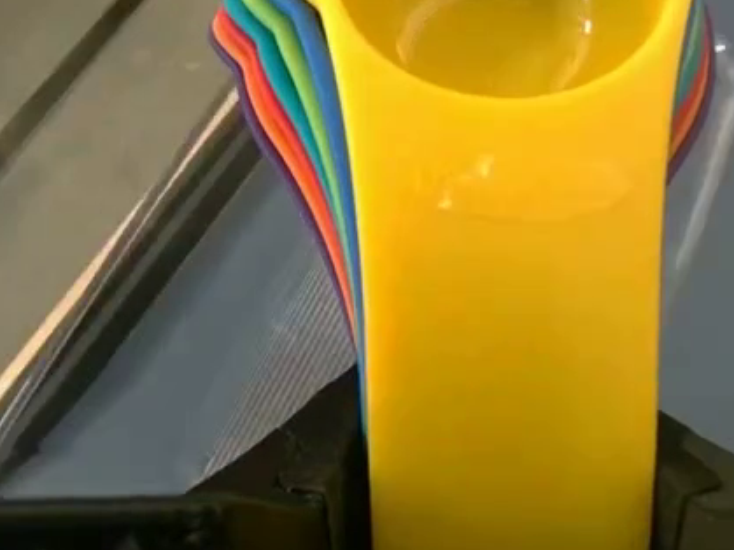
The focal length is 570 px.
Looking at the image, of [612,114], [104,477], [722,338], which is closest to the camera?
[612,114]

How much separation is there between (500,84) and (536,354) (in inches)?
1.73

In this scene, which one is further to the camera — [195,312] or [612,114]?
[195,312]

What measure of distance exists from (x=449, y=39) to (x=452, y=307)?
0.05 meters

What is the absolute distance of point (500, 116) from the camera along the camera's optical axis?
0.06m

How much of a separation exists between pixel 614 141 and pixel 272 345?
0.23 meters

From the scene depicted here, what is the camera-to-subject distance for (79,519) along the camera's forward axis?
0.04m

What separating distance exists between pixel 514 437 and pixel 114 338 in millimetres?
266

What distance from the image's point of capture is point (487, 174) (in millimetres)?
63

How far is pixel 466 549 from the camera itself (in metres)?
0.07

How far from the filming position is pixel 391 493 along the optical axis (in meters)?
0.07

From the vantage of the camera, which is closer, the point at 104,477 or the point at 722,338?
the point at 722,338

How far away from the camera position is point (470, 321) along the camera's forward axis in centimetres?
6.6

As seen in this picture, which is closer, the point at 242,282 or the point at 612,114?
the point at 612,114

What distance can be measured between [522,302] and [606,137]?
0.83 inches

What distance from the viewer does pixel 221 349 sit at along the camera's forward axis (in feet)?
0.93

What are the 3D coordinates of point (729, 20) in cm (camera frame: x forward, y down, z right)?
(28.6, -13.6, 19.3)

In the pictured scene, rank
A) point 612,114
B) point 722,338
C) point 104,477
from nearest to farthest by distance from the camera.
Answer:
point 612,114 < point 722,338 < point 104,477

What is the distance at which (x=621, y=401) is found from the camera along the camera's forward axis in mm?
66

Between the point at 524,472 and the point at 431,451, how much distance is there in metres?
0.01

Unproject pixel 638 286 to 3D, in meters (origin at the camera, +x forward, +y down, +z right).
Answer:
(0.065, 0.001, 0.033)

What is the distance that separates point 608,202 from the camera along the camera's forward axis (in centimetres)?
6.3

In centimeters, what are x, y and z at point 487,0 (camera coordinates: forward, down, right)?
(8.6, -4.2, 1.9)
